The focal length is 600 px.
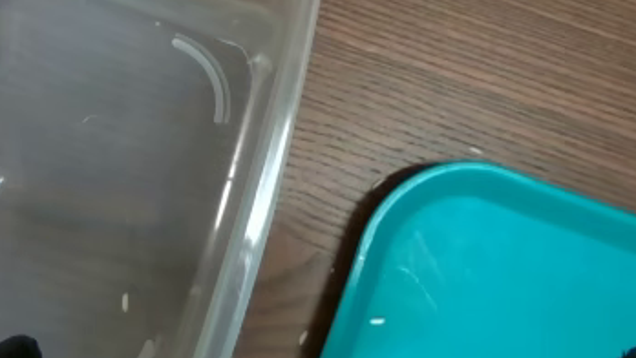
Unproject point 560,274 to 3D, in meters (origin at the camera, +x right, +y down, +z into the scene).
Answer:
(0.108, 0.043, 0.263)

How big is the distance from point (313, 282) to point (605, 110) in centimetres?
15.6

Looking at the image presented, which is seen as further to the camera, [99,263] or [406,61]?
[406,61]

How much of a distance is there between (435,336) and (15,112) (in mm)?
196

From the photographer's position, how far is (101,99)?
241 millimetres

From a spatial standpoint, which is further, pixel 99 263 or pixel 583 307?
pixel 583 307

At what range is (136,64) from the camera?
0.796 ft

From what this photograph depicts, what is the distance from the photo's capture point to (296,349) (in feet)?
0.823

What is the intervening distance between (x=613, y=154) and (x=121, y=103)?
0.219 m

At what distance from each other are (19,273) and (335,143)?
136 millimetres

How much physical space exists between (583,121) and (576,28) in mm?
44

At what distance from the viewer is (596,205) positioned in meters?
0.255

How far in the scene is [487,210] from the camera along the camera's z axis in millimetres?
259

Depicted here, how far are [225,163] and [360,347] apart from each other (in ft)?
0.314

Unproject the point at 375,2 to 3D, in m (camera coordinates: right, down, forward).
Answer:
(0.025, -0.077, 0.258)

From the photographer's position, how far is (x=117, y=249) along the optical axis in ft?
0.787

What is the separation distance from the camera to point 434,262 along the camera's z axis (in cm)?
25.6

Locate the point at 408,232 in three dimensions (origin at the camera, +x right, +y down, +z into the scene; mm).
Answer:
(39, 23, 255)

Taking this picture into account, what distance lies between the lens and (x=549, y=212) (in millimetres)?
259

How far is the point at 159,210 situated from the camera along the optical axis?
0.794 feet
